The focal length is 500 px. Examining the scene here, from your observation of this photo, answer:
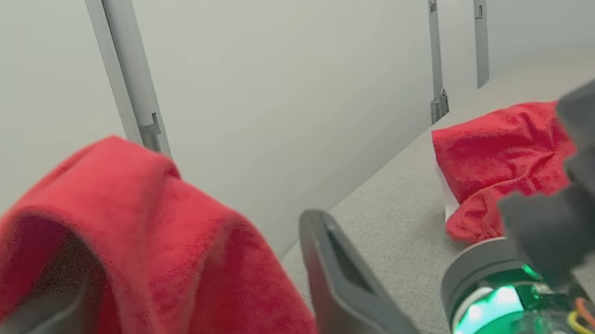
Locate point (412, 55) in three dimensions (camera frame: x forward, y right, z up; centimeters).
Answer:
(150.2, 32.1, 31.8)

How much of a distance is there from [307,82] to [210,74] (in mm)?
289

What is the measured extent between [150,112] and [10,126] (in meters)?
0.223

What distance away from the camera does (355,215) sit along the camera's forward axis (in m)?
0.650

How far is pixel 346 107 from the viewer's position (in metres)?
1.226

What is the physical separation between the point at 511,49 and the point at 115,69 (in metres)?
1.214

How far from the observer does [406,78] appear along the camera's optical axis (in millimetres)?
1481

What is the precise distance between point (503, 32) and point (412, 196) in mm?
1060

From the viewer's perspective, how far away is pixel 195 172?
2.721 feet

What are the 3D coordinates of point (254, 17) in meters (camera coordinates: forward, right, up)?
(0.922, -0.080, 0.274)

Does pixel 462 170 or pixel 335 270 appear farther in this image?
pixel 462 170

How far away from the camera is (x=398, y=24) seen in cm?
141.8

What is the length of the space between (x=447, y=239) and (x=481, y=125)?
120 mm

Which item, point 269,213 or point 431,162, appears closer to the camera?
point 431,162

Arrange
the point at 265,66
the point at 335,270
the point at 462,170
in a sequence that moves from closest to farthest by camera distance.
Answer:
the point at 335,270, the point at 462,170, the point at 265,66

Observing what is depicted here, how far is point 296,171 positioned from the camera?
108.0 centimetres

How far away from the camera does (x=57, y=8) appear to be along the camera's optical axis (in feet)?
1.979

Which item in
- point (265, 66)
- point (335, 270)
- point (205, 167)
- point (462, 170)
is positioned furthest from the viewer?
point (265, 66)

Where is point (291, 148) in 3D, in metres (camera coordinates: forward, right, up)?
(1.054, -0.013, 0.039)

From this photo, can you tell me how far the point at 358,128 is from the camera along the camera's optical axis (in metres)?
1.278

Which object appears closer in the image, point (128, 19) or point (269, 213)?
point (128, 19)

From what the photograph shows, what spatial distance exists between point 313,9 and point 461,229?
702 millimetres

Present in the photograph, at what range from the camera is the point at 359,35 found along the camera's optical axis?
1.246 meters
